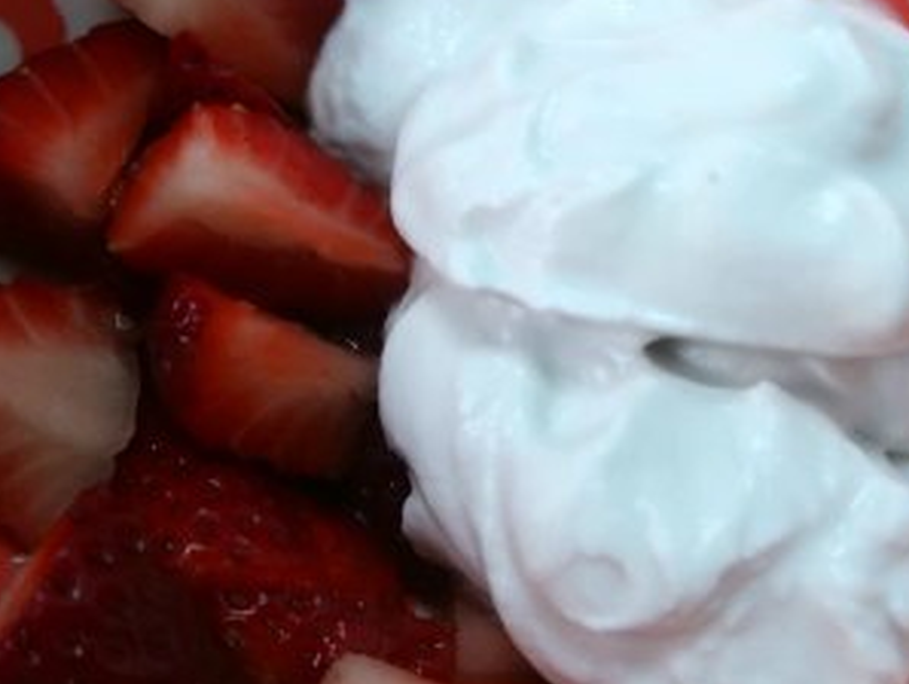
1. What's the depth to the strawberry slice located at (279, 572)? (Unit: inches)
Close to 8.2 inches.
